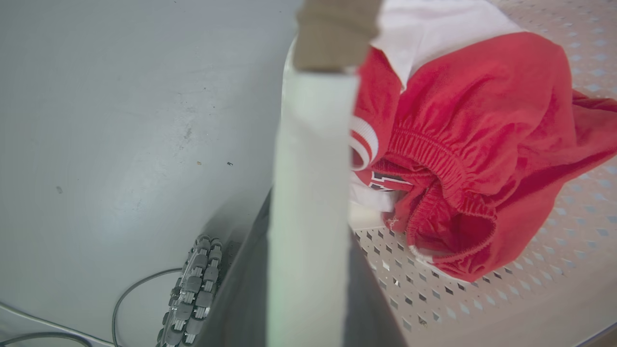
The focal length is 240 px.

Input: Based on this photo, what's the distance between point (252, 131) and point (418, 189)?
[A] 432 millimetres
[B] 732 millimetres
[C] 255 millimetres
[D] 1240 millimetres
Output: C
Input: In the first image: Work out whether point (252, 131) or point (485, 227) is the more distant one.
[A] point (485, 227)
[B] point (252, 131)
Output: B
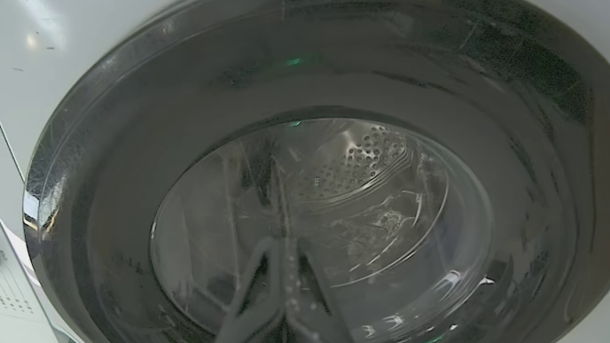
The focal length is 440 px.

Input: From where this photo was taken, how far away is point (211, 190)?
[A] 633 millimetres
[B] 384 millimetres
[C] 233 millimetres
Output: B
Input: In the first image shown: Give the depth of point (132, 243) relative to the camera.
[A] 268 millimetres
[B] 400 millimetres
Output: B
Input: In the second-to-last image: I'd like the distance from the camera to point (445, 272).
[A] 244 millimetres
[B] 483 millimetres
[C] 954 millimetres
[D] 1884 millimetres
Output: A
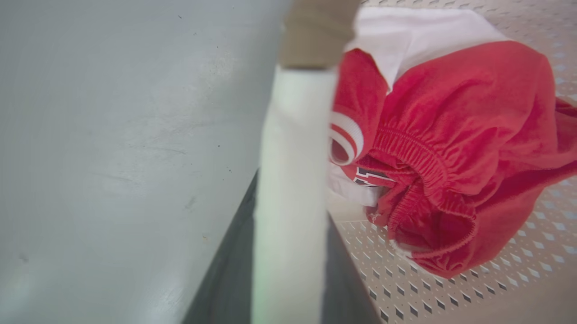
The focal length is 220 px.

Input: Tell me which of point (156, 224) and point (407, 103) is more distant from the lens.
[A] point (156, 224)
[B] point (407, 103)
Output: A
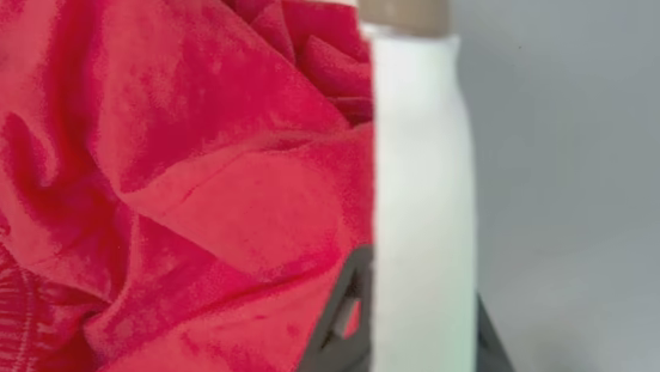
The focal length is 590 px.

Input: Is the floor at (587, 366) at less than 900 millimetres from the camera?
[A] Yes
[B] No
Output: A
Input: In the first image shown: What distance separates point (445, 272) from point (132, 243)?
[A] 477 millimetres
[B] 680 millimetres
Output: A
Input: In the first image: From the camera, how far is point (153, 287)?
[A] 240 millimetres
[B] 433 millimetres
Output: B
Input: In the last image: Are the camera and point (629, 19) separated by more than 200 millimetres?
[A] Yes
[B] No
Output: A
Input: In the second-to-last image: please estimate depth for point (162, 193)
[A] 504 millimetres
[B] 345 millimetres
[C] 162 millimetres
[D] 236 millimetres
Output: D
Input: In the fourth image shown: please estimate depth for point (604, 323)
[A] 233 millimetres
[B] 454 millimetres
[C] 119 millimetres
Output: B
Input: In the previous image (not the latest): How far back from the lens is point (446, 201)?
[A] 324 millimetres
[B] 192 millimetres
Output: B
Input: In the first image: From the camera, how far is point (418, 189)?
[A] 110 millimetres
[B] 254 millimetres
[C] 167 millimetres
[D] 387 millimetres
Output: B
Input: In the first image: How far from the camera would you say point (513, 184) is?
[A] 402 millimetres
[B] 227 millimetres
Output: B
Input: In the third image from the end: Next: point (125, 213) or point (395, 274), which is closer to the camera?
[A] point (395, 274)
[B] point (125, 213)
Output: B
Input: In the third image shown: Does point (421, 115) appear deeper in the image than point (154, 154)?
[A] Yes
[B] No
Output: B
